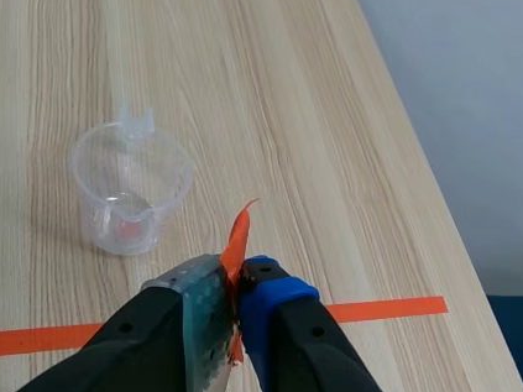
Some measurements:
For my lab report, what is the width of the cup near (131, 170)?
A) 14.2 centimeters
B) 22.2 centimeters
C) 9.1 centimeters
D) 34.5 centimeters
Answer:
C) 9.1 centimeters
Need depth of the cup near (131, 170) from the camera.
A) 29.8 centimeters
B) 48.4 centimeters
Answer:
B) 48.4 centimeters
